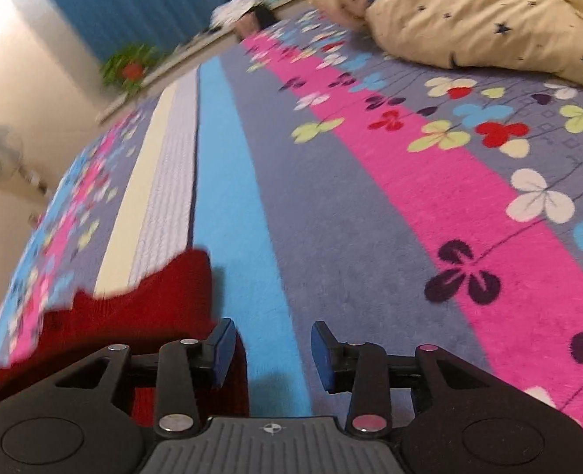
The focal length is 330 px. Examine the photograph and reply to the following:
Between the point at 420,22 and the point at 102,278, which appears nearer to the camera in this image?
the point at 420,22

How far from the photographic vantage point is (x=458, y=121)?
0.35 metres

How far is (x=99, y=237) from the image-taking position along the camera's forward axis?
0.58m

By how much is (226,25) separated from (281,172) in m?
1.73

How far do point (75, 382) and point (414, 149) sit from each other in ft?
1.21

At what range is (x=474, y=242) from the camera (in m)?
0.24

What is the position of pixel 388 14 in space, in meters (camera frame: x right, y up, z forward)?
(0.165, 0.368, 0.435)

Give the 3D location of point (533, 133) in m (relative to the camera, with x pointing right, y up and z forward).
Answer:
(0.271, 0.118, 0.280)

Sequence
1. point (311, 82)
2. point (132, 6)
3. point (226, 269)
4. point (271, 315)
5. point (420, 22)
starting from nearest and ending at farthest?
point (271, 315), point (226, 269), point (420, 22), point (311, 82), point (132, 6)

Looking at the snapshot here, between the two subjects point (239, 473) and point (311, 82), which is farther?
point (311, 82)

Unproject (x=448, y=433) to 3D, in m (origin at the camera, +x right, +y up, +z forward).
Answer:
(0.031, -0.037, 0.050)

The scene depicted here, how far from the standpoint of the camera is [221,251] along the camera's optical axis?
36.7 centimetres

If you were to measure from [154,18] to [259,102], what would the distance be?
2095 mm

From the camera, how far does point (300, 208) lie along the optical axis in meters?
0.36

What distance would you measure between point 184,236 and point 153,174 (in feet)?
0.99

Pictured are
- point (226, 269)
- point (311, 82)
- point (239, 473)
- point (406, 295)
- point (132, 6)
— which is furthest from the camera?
point (132, 6)

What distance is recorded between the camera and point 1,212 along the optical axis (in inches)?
59.00

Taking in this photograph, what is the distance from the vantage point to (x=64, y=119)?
1.65 metres

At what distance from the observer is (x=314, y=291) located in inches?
10.87

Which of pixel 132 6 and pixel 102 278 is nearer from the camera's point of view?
pixel 102 278

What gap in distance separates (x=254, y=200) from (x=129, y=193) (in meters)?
0.39

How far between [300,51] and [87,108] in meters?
1.61

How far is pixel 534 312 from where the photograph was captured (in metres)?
0.18
